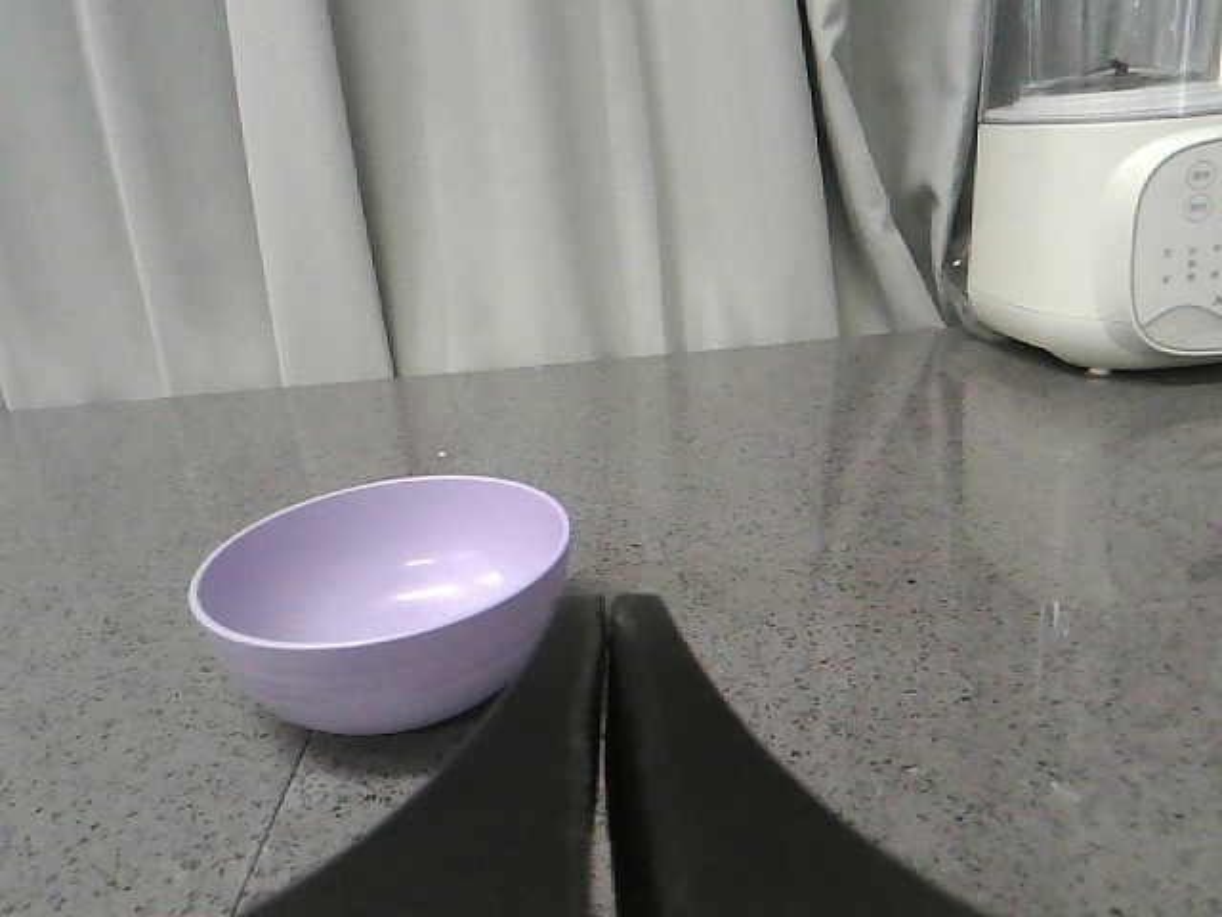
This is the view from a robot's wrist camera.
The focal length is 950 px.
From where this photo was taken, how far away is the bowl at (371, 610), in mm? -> 388 mm.
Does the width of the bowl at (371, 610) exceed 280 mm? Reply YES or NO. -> NO.
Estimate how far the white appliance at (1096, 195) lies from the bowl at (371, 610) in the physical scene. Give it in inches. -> 19.5 in.
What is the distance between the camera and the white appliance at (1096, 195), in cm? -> 58.9 cm.
